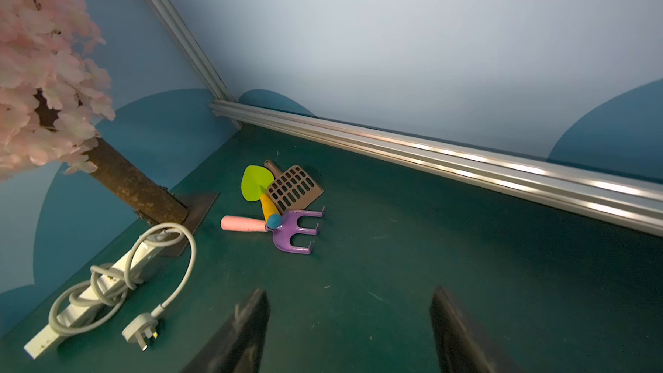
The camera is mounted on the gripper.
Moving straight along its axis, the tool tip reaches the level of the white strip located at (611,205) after 129 mm.
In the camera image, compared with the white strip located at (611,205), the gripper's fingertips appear lower.
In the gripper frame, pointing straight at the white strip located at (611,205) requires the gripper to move down.
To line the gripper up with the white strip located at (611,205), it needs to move 246 mm to the right.
